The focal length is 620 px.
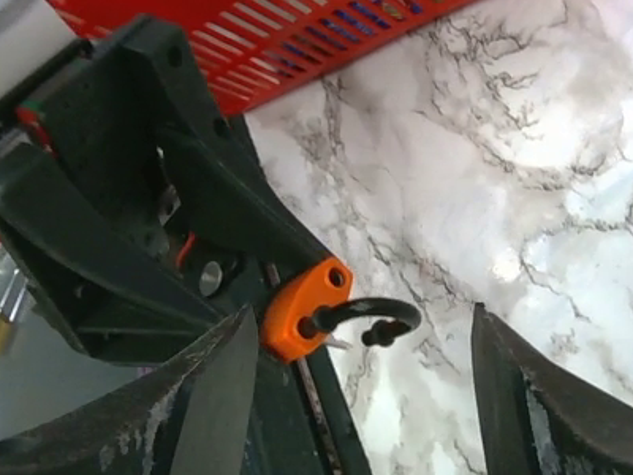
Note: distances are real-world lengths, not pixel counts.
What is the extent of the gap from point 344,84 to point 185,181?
0.266m

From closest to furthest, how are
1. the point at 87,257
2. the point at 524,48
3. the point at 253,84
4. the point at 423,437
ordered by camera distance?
the point at 87,257
the point at 423,437
the point at 524,48
the point at 253,84

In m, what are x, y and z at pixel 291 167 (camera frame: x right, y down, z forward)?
(-0.019, -0.057, 0.514)

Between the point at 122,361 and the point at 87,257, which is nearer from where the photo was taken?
the point at 87,257

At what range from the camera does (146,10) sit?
0.431 m

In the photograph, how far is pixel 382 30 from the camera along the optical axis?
0.447 metres

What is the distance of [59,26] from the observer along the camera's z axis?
0.214 m

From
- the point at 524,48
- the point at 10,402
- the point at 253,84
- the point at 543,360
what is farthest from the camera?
the point at 10,402

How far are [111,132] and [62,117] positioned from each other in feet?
0.078

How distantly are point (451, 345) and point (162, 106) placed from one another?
0.208m

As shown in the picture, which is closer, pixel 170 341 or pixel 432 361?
pixel 170 341

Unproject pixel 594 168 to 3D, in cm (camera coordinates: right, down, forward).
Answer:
(14.7, -3.7, 31.6)

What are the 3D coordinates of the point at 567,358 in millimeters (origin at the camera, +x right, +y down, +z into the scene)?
(125, 61, 298)

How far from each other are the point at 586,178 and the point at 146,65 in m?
0.225

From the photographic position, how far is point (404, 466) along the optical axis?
352mm

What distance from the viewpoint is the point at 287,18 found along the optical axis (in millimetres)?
437

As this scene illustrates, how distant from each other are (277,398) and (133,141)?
0.843ft

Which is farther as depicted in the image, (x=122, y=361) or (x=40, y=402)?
(x=40, y=402)

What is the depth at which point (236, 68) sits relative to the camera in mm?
504

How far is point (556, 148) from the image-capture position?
0.337 metres

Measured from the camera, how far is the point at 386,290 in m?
0.399

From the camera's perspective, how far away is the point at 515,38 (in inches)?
14.99

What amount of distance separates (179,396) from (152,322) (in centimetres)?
14.3
